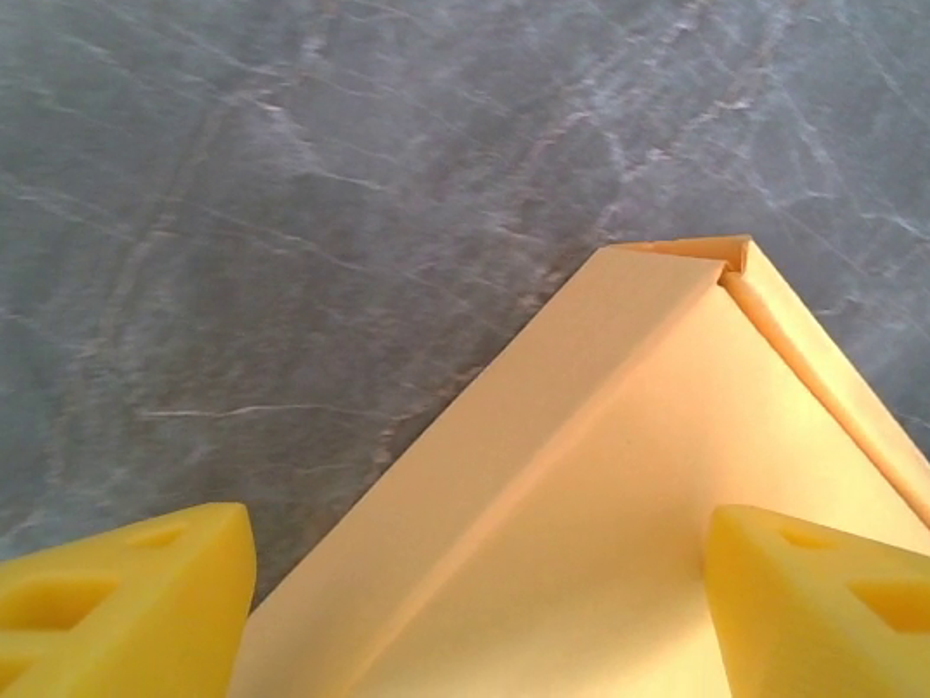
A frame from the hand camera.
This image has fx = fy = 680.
Figure out if the end effector must move up or down in its own image frame to point at the box at (617, 458).
=> up
Relative to the hand, does the box at (617, 458) fall on the left or right?
=> right
How far does the camera sit from the box at (617, 458)? I need it in inches. A rough figure will do. Number only.
=> 4
